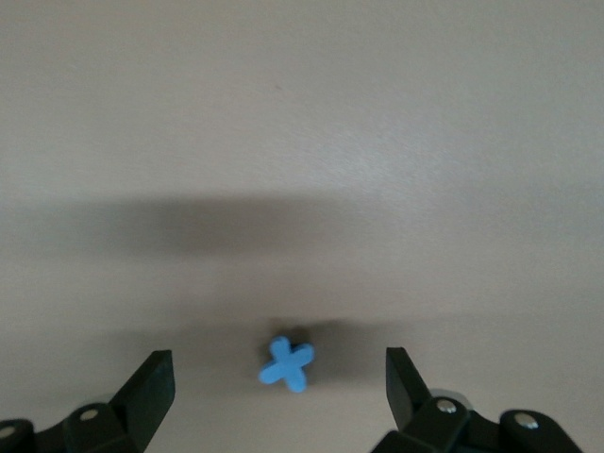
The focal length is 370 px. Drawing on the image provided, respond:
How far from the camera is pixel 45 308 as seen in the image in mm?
187

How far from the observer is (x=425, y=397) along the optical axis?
0.115 metres

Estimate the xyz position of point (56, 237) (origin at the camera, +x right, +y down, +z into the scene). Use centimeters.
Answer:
(-12.6, 0.5, 18.4)

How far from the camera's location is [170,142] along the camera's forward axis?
182mm

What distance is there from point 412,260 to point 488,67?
105 mm

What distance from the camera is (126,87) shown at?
0.589 feet

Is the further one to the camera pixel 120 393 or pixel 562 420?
pixel 562 420

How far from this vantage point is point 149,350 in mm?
190

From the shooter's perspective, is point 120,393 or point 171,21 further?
point 171,21

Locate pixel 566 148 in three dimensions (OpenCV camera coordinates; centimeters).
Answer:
(13.7, -4.1, 18.8)

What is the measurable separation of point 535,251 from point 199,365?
0.615 feet

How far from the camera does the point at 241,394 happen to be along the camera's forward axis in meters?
0.193

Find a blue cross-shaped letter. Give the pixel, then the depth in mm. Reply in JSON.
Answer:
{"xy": [285, 364], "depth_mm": 186}

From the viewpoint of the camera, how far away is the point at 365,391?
19.5 cm

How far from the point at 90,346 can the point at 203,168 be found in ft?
0.362

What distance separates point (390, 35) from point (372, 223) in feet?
0.310

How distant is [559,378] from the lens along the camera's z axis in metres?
0.198

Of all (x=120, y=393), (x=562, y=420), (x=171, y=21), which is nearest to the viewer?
(x=120, y=393)
